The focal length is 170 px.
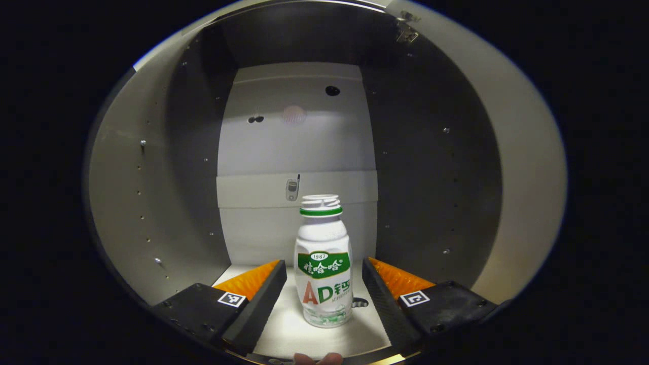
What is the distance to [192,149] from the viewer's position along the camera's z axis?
207 millimetres

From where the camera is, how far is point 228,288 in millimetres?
77

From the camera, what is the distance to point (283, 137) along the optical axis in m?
0.32

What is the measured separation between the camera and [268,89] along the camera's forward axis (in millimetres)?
320

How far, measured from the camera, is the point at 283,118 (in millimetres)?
325

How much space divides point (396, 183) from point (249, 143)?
0.30 metres

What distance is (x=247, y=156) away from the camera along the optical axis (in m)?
0.31

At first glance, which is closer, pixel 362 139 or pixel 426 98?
pixel 426 98

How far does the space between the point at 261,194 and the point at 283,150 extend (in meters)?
0.11

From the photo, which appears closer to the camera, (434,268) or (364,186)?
(434,268)

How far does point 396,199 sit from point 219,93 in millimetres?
453

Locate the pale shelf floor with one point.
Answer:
(284, 334)

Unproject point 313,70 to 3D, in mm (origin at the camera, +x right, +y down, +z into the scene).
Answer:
(-26, -352, 339)

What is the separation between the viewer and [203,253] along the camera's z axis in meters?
0.21

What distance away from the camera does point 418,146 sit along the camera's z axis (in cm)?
19.2

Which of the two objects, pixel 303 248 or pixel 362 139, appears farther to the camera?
pixel 362 139

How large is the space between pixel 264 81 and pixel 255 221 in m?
0.39

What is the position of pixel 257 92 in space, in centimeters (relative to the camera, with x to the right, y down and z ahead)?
(-16.1, -25.7, 31.6)
